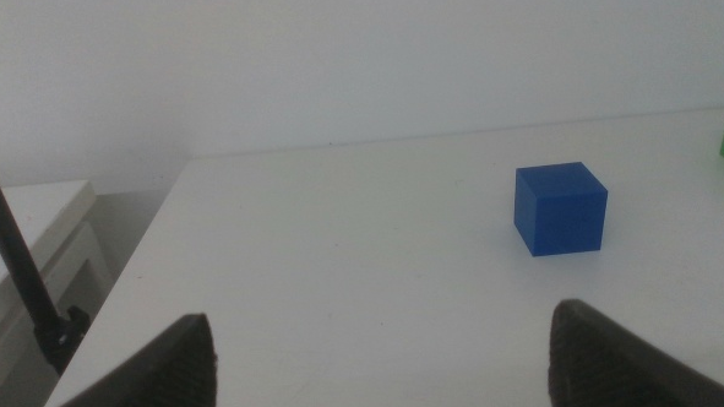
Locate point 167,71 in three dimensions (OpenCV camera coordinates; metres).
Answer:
(-0.206, -0.139, 0.595)

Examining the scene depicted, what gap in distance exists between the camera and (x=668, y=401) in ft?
0.25

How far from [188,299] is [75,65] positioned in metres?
0.34

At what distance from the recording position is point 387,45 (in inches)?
22.74

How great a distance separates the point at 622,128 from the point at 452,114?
0.18 m

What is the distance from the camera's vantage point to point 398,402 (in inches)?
11.81

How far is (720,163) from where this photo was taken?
495 mm

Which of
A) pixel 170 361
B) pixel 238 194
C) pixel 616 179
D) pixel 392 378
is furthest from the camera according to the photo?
pixel 238 194

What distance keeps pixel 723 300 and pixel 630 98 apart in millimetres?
321

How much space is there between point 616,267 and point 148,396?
0.36 meters

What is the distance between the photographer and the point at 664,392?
78 mm

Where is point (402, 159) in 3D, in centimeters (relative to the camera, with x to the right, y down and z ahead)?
(4.2, -4.5, 57.8)

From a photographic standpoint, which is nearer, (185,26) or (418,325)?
(418,325)

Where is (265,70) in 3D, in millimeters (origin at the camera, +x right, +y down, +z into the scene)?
(-102, -141, 592)

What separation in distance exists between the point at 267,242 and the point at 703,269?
322mm

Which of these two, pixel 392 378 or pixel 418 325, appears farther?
pixel 418 325

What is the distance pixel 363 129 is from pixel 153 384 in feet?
1.79

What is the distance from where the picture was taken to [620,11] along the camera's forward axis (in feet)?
1.83

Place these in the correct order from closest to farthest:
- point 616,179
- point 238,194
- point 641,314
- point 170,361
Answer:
point 170,361 → point 641,314 → point 616,179 → point 238,194

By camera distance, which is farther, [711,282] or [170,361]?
[711,282]

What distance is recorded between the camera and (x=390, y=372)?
0.32 metres

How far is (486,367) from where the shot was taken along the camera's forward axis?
1.033 feet

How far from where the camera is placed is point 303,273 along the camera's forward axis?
417 mm
